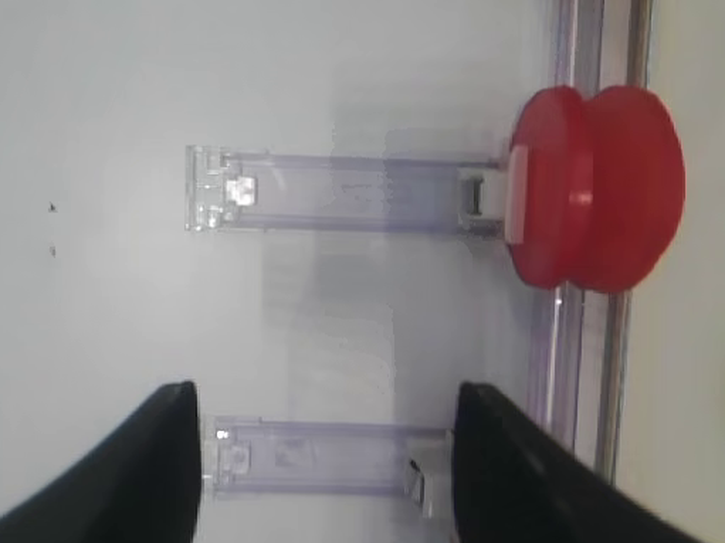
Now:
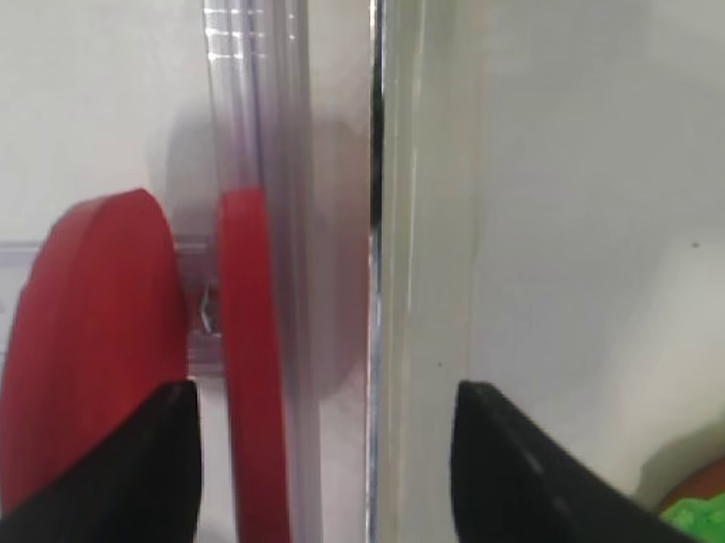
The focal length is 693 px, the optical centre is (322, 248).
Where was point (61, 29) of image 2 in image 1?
[474, 52]
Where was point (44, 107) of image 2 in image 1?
[458, 89]
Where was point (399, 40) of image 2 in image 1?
[631, 66]
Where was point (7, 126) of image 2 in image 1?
[437, 98]
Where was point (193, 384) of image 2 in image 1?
on the gripper
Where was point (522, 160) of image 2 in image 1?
[687, 128]
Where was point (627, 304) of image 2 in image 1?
out of view
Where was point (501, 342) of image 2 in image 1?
[677, 231]
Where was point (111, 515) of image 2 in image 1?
on the gripper
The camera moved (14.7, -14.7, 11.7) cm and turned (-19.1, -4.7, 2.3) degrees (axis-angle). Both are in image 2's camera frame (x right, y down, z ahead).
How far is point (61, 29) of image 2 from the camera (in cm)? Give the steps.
Match in image 1: (474, 52)
Lens distortion: small
Corrected for the turn = (474, 52) rotated by (19.1, 4.7, -2.3) degrees = (553, -254)
Disparity in x = 553 - 61 = 492 px
Pixels from centre = 553 - 322 = 231 px
Depth = (focal length * move right - pixels from centre * move ahead) / disparity = (693 * 14.7 - 231 * 11.7) / 492 = (10187.1 - 2702.7) / 492 = 7484.4 / 492 = 15.2 cm
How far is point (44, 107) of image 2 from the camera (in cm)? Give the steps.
Match in image 1: (458, 89)
Lens distortion: small
Corrected for the turn = (458, 89) rotated by (19.1, 4.7, -2.3) degrees = (532, -200)
Disparity in x = 532 - 44 = 488 px
Pixels from centre = 532 - 322 = 210 px
Depth = (focal length * move right - pixels from centre * move ahead) / disparity = (693 * 14.7 - 210 * 11.7) / 488 = (10187.1 - 2457) / 488 = 7730.1 / 488 = 15.8 cm
